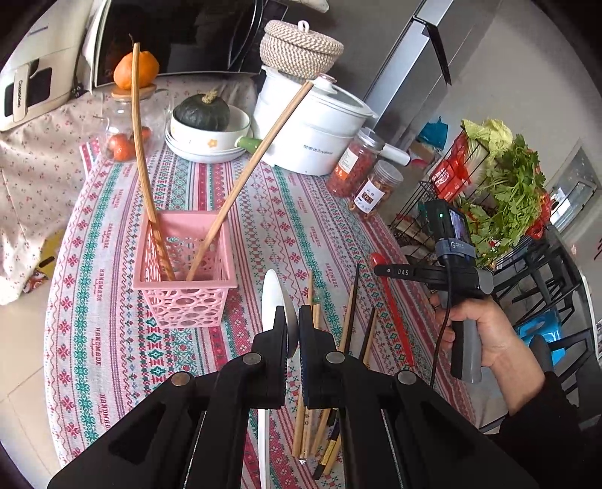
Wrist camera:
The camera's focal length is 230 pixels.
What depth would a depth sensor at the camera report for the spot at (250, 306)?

Roughly 26.5 centimeters

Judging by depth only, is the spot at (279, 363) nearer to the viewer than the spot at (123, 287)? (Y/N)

Y

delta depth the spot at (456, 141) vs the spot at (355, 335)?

Roughly 11.8 centimeters

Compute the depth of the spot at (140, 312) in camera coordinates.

Roughly 20.5 centimeters

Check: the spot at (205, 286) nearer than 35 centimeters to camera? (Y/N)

Y

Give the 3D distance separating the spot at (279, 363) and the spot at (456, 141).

Roughly 60.9 centimeters

